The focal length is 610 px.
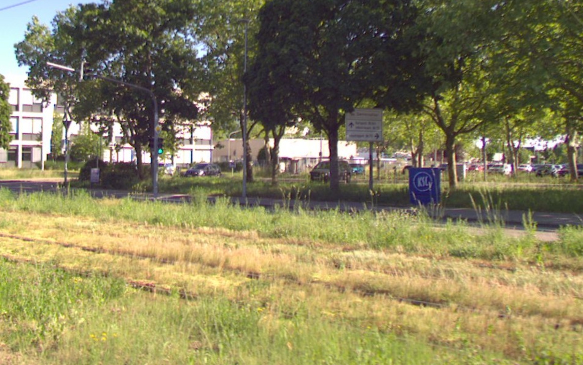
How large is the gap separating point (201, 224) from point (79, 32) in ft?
83.6

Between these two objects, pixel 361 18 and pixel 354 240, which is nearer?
pixel 354 240

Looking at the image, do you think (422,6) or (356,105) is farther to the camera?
(422,6)

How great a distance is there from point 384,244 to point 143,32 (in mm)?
24410

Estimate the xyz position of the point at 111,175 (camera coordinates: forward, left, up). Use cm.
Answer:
(3711, 1122, 37)

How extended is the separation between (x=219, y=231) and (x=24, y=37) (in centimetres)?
3078

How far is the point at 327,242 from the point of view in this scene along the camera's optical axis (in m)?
10.8

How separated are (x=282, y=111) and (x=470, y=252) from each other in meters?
18.4

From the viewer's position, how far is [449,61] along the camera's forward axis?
2740 cm

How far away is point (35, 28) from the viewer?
1413 inches

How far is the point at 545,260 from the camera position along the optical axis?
9599mm

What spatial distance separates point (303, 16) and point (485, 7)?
7160 mm

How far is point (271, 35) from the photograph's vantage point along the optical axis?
28778mm

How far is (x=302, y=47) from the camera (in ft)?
86.4

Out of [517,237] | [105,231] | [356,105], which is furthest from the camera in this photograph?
[356,105]

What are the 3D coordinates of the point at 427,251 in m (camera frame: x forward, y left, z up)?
(10.29, -2.08, -1.04)

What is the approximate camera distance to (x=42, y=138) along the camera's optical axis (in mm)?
68188

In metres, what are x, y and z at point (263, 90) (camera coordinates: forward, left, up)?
(27.53, 1.30, 4.00)

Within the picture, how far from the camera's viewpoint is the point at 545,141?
79.8m

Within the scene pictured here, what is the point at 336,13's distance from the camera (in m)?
28.7

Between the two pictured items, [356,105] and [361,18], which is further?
[356,105]

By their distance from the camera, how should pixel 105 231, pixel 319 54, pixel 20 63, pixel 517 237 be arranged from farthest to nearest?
pixel 20 63 > pixel 319 54 > pixel 105 231 > pixel 517 237

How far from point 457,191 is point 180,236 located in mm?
20189
